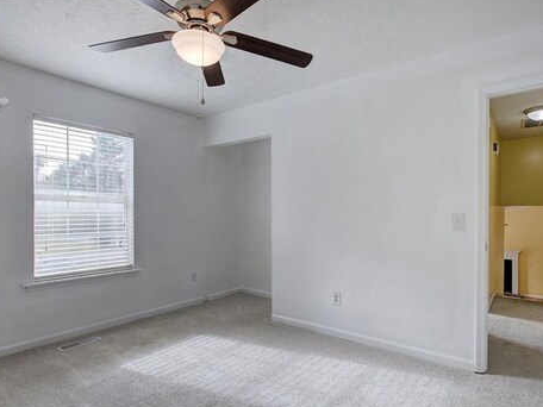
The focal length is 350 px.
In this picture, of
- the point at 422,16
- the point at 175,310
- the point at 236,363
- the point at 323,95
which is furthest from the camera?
the point at 175,310

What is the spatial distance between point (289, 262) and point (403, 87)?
2022 millimetres

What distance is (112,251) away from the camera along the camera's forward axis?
377 centimetres

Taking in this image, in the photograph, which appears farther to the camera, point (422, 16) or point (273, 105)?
point (273, 105)

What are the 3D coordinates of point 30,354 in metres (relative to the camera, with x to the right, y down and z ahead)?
(-2.03, 1.28, 3.02)

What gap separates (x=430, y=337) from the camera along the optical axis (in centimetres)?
271

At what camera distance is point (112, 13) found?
2289 mm

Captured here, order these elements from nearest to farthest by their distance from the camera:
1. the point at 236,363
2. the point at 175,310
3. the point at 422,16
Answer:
the point at 422,16, the point at 236,363, the point at 175,310

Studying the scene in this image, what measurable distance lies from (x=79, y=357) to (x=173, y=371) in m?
0.90

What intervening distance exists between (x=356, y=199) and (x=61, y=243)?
9.20 ft

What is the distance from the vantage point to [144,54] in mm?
2824

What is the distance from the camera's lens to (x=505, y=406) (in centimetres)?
200

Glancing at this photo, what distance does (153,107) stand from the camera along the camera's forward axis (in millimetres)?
4163

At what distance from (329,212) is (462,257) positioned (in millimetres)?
1256

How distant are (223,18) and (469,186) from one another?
2.07 m

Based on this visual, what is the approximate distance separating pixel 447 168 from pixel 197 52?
2010 millimetres

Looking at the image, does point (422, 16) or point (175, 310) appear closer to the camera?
point (422, 16)

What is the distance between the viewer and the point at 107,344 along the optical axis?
3.20 m

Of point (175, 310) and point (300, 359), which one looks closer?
point (300, 359)

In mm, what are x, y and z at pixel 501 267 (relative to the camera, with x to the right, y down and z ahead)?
(3637, 1005, 5204)

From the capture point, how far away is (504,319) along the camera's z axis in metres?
3.69

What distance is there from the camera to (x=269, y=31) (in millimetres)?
2460

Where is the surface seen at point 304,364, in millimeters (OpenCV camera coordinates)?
(266, 1285, 2691)
